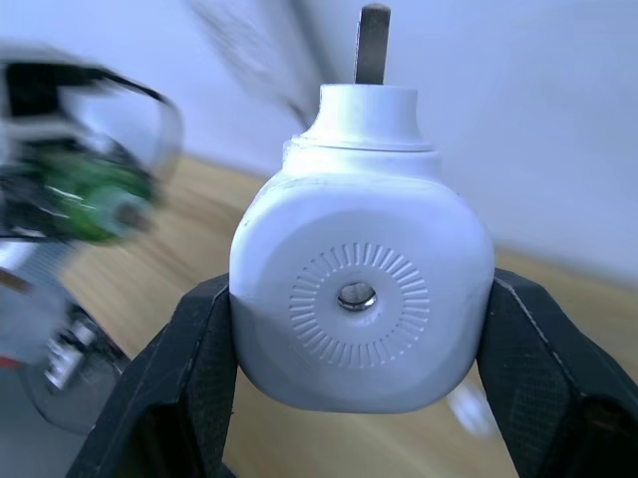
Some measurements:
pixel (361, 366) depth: 8.6 centimeters
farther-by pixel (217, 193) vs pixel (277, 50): 26.2 centimeters
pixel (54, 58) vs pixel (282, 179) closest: pixel (282, 179)
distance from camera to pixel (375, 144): 8.0 centimeters
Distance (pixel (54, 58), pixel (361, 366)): 25.0 centimeters
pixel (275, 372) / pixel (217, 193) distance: 51.9 centimeters
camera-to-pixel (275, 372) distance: 8.6 centimeters
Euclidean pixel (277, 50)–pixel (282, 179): 27.0 centimeters
